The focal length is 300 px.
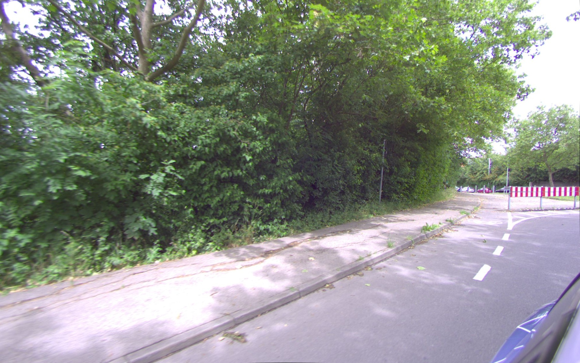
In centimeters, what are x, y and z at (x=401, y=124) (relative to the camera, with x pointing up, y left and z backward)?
(258, -579, -1497)

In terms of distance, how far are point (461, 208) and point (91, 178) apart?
1445 cm

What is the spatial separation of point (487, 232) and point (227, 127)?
7387 mm

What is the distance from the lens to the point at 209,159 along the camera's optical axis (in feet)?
19.6

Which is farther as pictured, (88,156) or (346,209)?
(346,209)

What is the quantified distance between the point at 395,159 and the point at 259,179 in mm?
7966

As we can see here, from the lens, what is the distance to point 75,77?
3656 millimetres

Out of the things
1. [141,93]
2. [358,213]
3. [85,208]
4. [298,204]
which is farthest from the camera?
[358,213]

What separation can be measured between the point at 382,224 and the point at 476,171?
8468 centimetres

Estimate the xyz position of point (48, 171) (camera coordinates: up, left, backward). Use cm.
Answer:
(8, 308, -389)

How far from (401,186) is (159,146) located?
35.6ft

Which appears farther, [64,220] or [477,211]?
[477,211]

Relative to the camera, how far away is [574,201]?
21872 mm

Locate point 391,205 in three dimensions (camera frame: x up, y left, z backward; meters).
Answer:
(-1.05, -4.15, -11.88)

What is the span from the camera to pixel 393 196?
12.8 m

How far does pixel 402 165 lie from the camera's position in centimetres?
1353

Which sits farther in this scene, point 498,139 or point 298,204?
point 498,139

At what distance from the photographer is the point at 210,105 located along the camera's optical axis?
6.12 meters

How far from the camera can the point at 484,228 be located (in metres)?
8.74

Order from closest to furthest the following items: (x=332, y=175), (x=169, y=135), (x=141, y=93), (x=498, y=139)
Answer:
1. (x=141, y=93)
2. (x=169, y=135)
3. (x=332, y=175)
4. (x=498, y=139)

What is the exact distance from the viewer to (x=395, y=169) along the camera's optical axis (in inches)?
502

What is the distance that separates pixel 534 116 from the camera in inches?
1631

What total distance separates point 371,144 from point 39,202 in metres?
11.2
